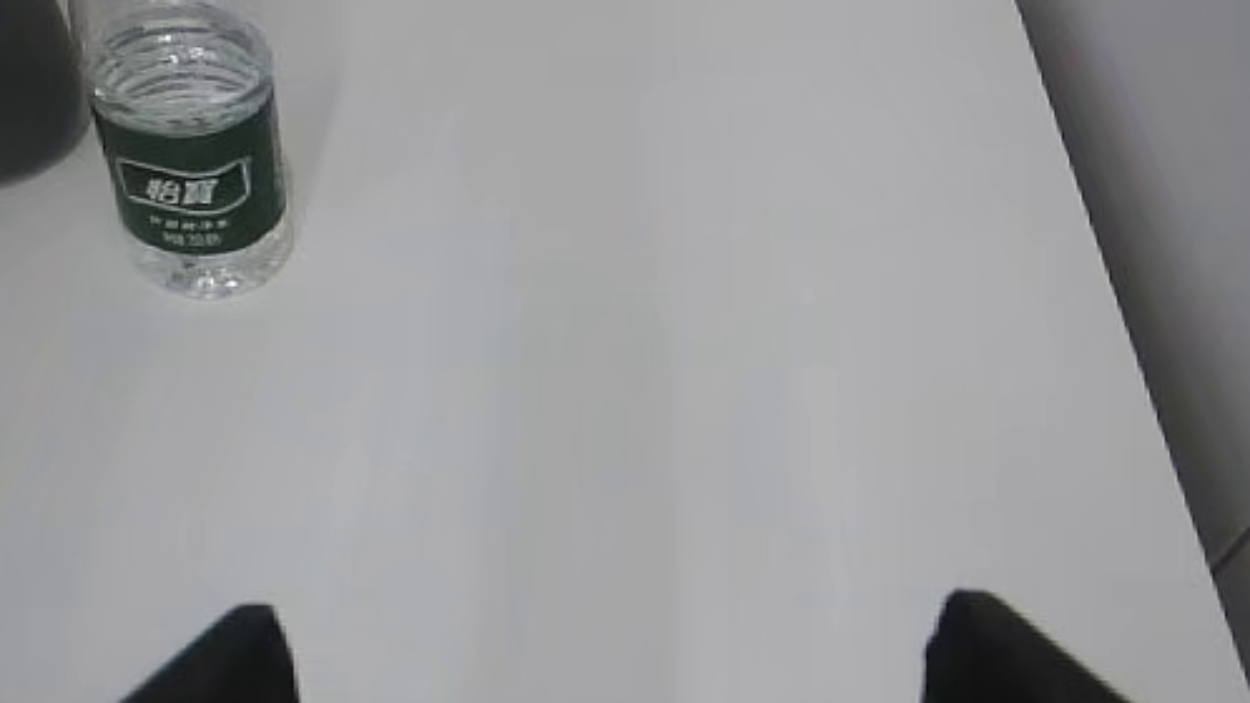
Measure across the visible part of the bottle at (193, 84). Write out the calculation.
Actual size ≈ 5.5 cm
Opposite edges: (94, 107), (273, 66)
Apparent size = sqrt((273 - 94)^2 + (107 - 66)^2) = 184 px
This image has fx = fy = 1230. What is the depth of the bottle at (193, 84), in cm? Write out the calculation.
Depth = focal length * actual size / apparent size = 1230 * 5.5 / 184 = 36.8 cm
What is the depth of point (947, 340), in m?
0.48
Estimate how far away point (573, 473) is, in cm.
41.7
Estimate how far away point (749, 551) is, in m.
0.41
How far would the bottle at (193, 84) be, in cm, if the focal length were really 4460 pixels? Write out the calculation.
Depth = focal length * actual size / apparent size = 4460 * 5.5 / 184 = 133.3 cm
